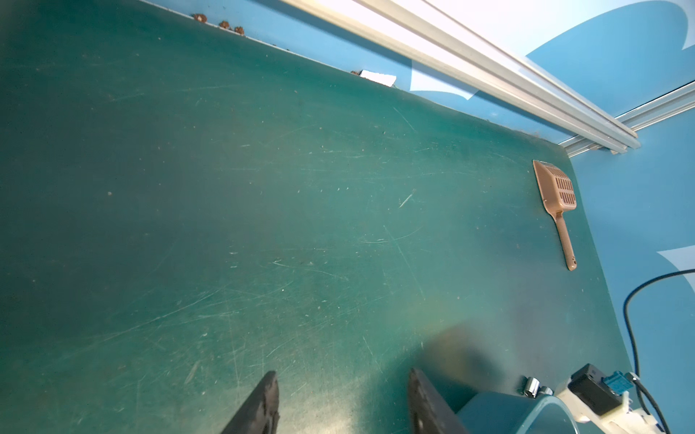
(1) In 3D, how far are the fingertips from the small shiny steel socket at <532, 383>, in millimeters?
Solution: 330 millimeters
